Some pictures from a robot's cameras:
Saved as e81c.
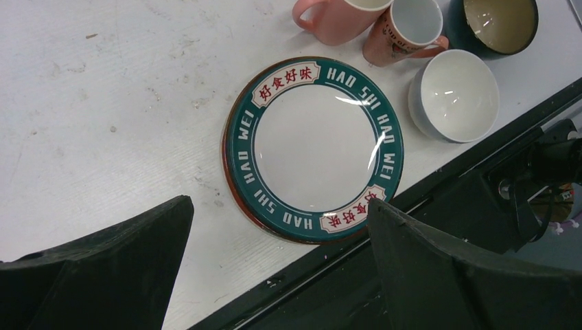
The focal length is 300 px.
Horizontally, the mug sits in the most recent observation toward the right.
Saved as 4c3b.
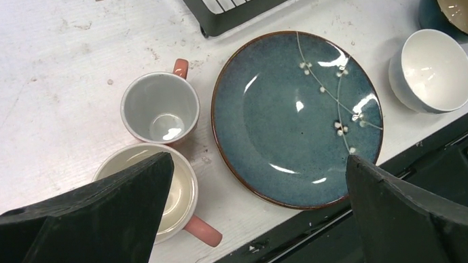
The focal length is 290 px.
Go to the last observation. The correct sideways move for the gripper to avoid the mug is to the right.
